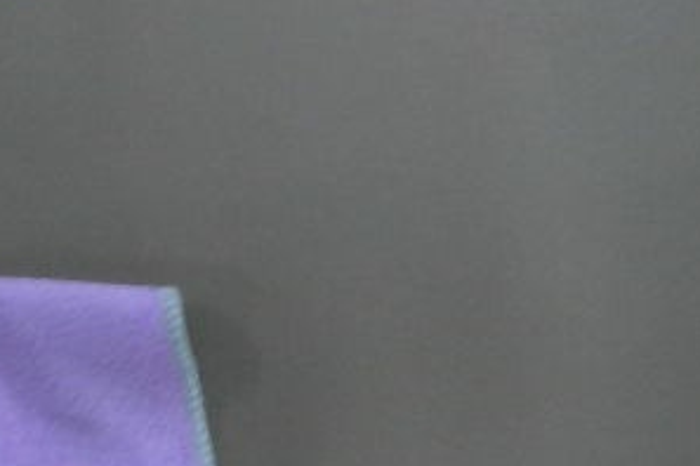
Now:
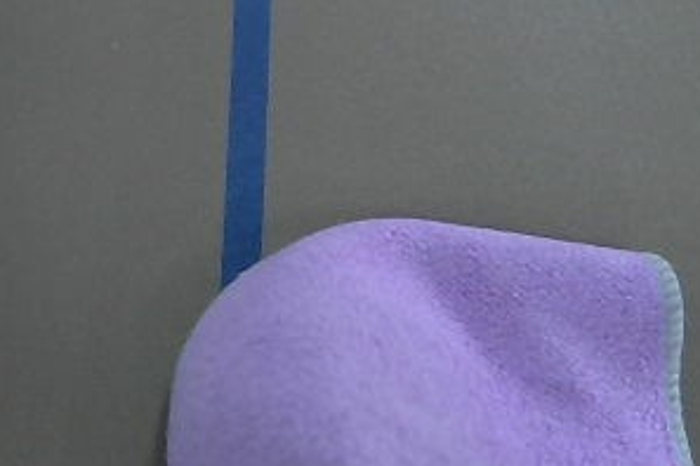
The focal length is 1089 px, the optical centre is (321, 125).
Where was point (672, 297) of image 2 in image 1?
[176, 332]
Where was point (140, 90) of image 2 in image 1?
out of view
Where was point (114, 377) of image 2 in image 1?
out of view
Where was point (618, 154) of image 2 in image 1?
[174, 193]
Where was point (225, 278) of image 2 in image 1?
out of view
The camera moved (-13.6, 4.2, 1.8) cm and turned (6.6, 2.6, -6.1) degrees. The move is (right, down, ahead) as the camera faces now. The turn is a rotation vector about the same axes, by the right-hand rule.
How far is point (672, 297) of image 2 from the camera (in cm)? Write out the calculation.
Same point in image 1: (176, 332)
Lens distortion: small
Corrected for the turn = (176, 332) rotated by (-6.6, -2.6, 6.1) degrees = (92, 447)
Disparity in x = 92 - 672 = -580 px
Pixels from centre = 92 - 321 = -229 px
Depth = (focal length · move right - pixels from centre · move ahead) / disparity = (1089 · (-13.6) - (-229) · 1.8) / (-580) = (-14810.4 - (-412.2)) / (-580) = -14398.2 / (-580) = 24.8 cm
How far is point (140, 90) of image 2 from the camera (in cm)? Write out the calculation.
Same point in image 1: out of view, so can't triangulate
Estimated depth ≈ 28.7 cm
